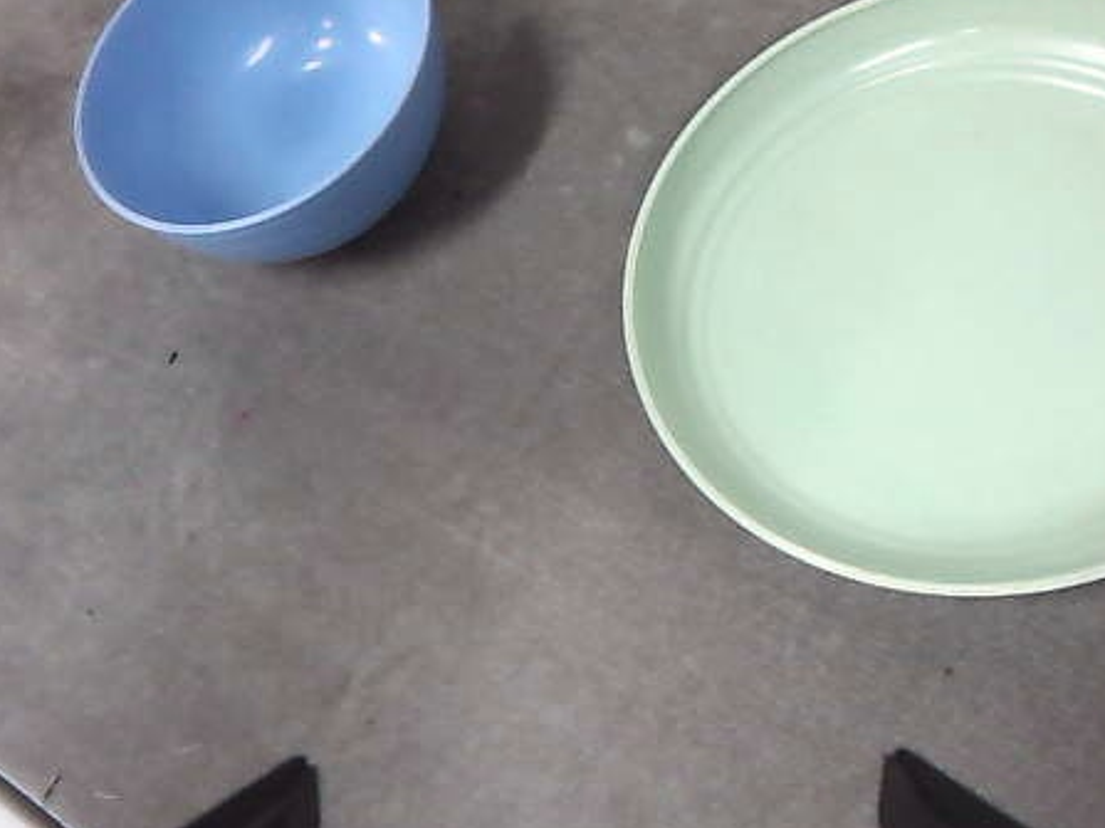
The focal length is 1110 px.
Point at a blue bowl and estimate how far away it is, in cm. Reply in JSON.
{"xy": [258, 117], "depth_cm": 43.3}
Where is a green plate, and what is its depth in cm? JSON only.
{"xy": [999, 280], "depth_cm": 33.6}
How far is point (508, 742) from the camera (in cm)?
33.5
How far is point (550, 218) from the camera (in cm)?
39.4
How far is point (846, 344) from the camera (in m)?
0.343
